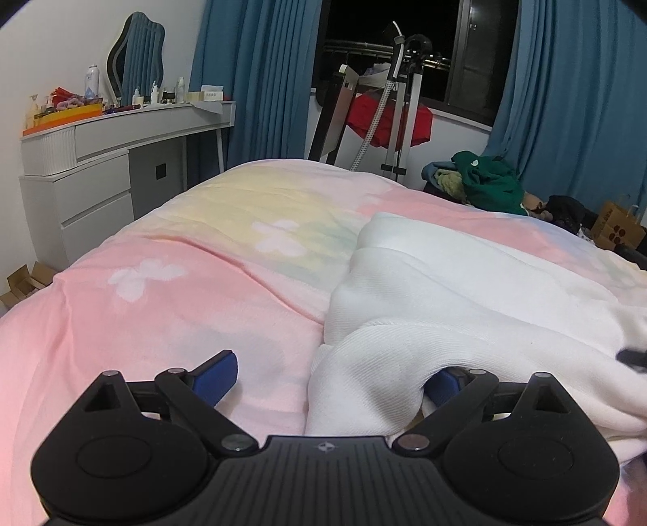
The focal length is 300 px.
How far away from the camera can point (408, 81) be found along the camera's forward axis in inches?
40.05

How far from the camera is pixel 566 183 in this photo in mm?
1387

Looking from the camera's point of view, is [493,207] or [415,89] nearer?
[415,89]

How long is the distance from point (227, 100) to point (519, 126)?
5.784 ft

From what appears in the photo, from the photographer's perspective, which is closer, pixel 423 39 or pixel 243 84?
pixel 423 39

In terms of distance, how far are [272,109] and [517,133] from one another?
1508 mm

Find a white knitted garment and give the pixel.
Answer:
(445, 283)

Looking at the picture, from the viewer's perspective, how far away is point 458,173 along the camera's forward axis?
1.365 meters

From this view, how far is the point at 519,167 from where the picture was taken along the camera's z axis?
4.777ft

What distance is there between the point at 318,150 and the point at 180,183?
57.79 inches

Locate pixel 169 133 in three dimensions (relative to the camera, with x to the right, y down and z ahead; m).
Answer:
(-0.772, -0.723, 1.210)

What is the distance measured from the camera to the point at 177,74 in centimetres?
151.4

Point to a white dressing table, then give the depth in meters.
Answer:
[101, 161], 0.867 meters

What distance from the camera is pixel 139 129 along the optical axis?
1.009 m

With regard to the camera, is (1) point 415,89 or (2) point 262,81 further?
(2) point 262,81

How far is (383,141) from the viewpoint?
1.304 m

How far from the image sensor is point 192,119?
1.329 m

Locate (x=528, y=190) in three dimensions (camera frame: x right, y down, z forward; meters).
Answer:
(1.235, -0.557, 1.493)

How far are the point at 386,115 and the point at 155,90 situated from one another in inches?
51.72

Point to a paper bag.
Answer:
(614, 230)
